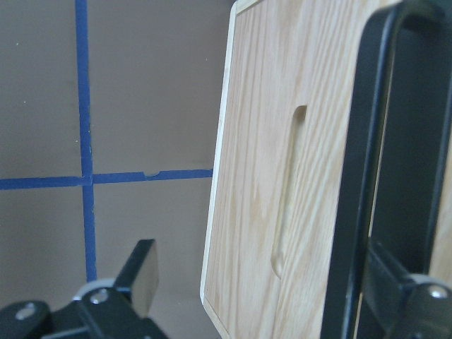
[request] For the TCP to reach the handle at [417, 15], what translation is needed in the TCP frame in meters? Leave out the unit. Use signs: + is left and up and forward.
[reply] (-0.061, +0.102, -0.009)
